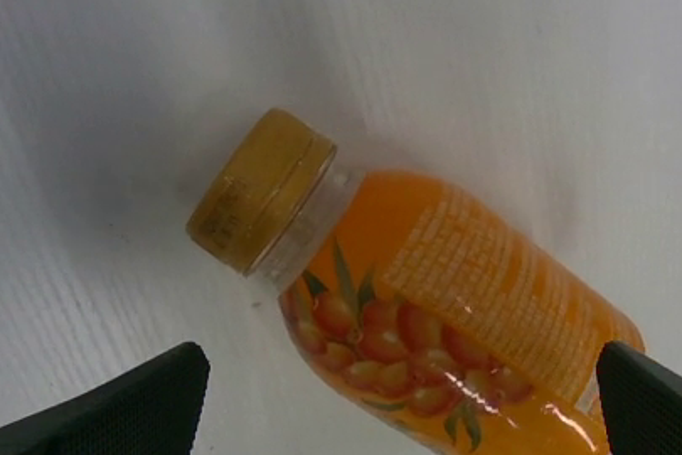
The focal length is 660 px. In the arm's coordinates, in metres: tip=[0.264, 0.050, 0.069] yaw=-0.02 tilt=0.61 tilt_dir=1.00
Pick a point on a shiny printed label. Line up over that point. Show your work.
Shiny printed label: pixel (502, 297)
Going straight down, the gripper lands at: (385, 384)
Gap right in the image ≈ 0.028 m
Gap up in the image ≈ 0.019 m
Image right, in the arm's axes = (cos(yaw), sin(yaw)) = (cos(-0.02), sin(-0.02)) = (1.000, -0.020)
Image up, in the arm's axes = (-sin(yaw), cos(yaw)) = (0.020, 1.000)
Move = gap right × image right + gap up × image up = 0.028 × (1.000, -0.020) + 0.019 × (0.020, 1.000) = (0.028, 0.018) m
Goal = tip + move = (0.264, 0.050) + (0.028, 0.018) = (0.292, 0.068) m
Distance to move = √(0.028² + 0.018²) = 0.033 m
Lined up before the move (within 0.02 m)? 0.033 ≥ 0.02, so no
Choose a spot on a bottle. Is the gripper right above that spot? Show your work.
Bottle: pixel (452, 356)
Going straight down, the gripper lands at: (385, 384)
Gap right in the image ≈ 0.014 m
Gap up in the image ≈ 0.006 m
Image right, in the arm's axes = (cos(yaw), sin(yaw)) = (cos(-0.02), sin(-0.02)) = (1.000, -0.020)
Image up, in the arm's axes = (-sin(yaw), cos(yaw)) = (0.020, 1.000)
Move = gap right × image right + gap up × image up = 0.014 × (1.000, -0.020) + 0.006 × (0.020, 1.000) = (0.014, 0.006) m
Goal = tip + move = (0.264, 0.050) + (0.014, 0.006) = (0.278, 0.056) m
Distance to move = √(0.014² + 0.006²) = 0.015 m
Lined up (within 0.02 m)? 0.015 < 0.02, so yes
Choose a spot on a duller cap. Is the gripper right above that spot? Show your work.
Duller cap: pixel (261, 191)
Going straight down, the gripper lands at: (385, 384)
Gap right in the image ≈ -0.023 m
Gap up in the image ≈ 0.043 m
Image right, in the arm's axes = (cos(yaw), sin(yaw)) = (cos(-0.02), sin(-0.02)) = (1.000, -0.020)
Image up, in the arm's axes = (-sin(yaw), cos(yaw)) = (0.020, 1.000)
Move = gap right × image right + gap up × image up = -0.023 × (1.000, -0.020) + 0.043 × (0.020, 1.000) = (-0.022, 0.043) m
Goal = tip + move = (0.264, 0.050) + (-0.022, 0.043) = (0.242, 0.093) m
Distance to move = √((-0.022)² + 0.043²) = 0.048 m
Lined up (within 0.02 m)? 0.048 ≥ 0.02, so no
